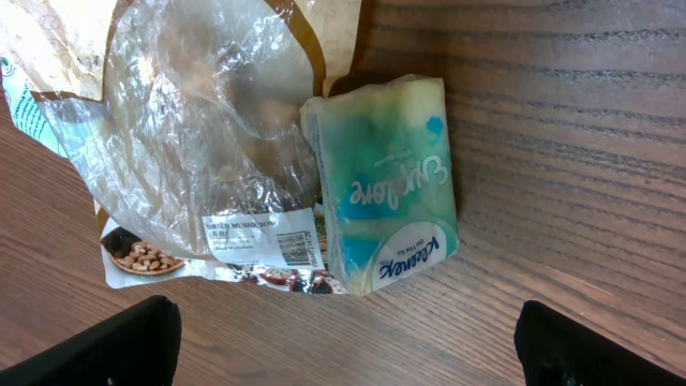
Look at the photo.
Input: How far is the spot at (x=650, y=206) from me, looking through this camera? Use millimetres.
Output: around 134 mm
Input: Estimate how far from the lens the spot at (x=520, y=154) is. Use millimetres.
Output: around 141 mm
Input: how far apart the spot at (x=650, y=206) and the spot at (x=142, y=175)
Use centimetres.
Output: around 20.1 cm
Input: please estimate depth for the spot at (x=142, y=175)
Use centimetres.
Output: around 14.0 cm
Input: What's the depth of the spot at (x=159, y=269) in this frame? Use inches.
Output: around 7.6 in
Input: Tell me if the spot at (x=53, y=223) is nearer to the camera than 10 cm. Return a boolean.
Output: false
